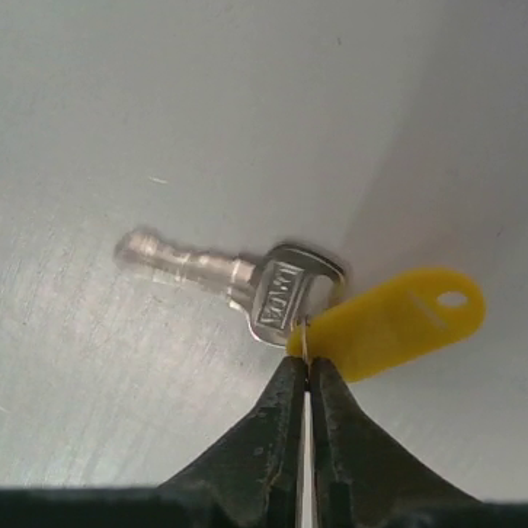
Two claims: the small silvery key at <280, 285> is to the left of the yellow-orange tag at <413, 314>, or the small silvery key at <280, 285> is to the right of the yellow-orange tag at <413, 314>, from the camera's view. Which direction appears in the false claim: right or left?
Right.
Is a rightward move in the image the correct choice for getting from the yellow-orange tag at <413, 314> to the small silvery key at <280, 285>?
No.
